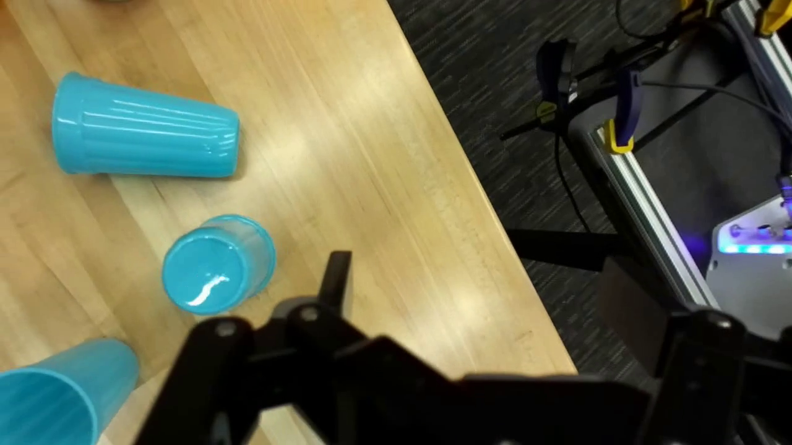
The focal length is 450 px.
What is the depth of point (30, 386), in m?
0.299
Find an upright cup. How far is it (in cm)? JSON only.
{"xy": [93, 386], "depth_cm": 27.8}
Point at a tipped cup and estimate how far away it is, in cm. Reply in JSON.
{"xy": [148, 127], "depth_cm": 33.3}
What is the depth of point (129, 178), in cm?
39.0
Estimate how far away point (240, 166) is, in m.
0.411
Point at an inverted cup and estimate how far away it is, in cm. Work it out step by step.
Position in the image: (216, 266)
Endpoints: (196, 228), (241, 303)
Apparent span = sqrt((241 - 196)**2 + (303 - 228)**2) = 87 px
Physical span ~ 5.5 cm
Distance = focal length * physical span / apparent span = 450 * 5.5 / 87 = 28.4 cm
